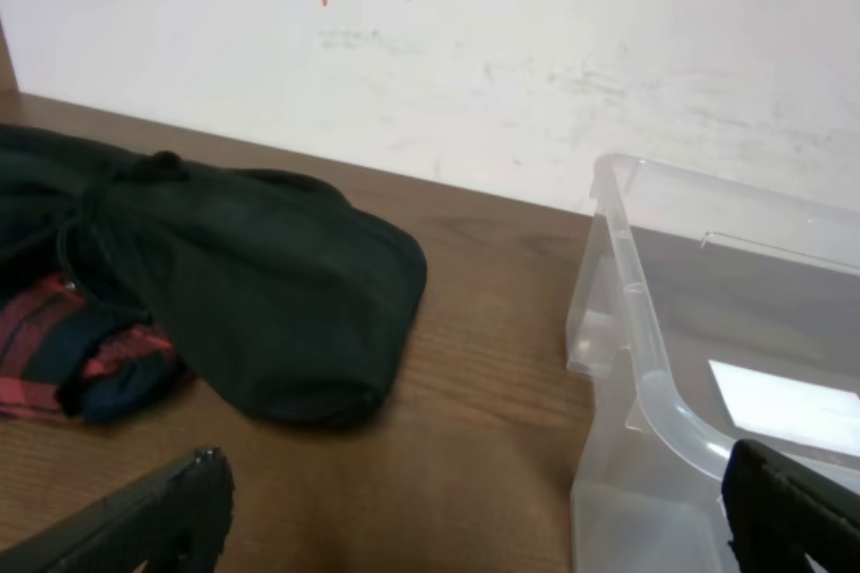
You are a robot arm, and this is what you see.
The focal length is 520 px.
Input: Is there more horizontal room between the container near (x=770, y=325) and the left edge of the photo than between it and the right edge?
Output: Yes.
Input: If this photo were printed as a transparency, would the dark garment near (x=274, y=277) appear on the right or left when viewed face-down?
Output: Right.
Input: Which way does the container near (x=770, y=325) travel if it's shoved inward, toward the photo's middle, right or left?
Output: Left.
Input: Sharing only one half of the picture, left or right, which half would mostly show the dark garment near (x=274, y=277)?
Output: Left.
